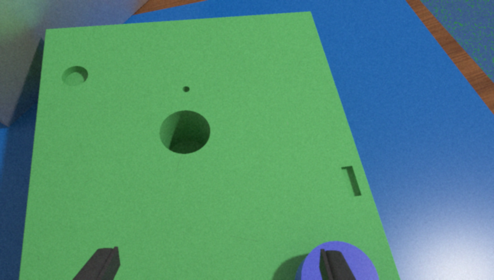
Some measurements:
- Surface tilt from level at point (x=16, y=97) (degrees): 90
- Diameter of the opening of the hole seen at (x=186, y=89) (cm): 0.5
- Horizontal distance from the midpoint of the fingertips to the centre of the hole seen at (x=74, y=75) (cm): 15.6
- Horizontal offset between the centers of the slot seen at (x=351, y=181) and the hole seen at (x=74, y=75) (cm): 17.9
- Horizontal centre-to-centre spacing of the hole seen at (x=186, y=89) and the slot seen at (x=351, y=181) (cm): 11.4
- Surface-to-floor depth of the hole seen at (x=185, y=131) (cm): 3.8
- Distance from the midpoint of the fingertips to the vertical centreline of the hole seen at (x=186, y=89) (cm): 12.0
